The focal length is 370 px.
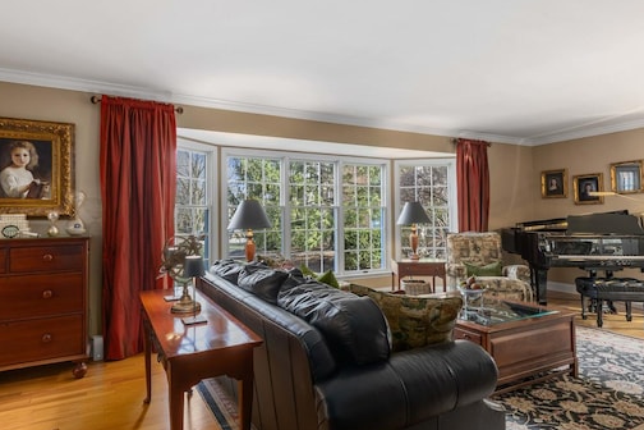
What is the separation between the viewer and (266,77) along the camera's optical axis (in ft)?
11.0

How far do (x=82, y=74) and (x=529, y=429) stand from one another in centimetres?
415

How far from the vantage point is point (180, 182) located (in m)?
4.08

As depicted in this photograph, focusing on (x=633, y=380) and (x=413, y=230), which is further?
(x=413, y=230)

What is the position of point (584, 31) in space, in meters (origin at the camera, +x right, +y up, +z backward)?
(1.80, 1.26, -2.75)

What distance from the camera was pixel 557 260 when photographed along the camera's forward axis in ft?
15.3

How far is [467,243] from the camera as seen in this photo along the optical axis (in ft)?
16.2

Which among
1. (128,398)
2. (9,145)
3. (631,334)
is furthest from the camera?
(631,334)

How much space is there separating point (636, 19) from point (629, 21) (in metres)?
0.04

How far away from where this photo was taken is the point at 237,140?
14.1 ft

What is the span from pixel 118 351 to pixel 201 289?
1171 millimetres

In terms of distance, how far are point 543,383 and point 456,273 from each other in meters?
1.90

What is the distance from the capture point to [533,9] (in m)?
2.43

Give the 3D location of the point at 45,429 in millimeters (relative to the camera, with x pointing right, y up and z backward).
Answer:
(-1657, -1281, -2097)

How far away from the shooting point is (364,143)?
192 inches

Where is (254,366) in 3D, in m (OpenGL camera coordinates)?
(-0.34, -0.77, -1.86)

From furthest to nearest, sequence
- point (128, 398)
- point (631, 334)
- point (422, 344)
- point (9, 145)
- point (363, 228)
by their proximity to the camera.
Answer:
point (363, 228) → point (631, 334) → point (9, 145) → point (128, 398) → point (422, 344)

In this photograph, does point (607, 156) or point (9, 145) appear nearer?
point (9, 145)

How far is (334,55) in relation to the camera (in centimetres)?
297

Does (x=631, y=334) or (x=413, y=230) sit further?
(x=413, y=230)

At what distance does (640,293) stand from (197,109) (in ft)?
16.5

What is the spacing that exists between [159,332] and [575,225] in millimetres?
5265

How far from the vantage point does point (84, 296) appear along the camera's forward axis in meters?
2.82
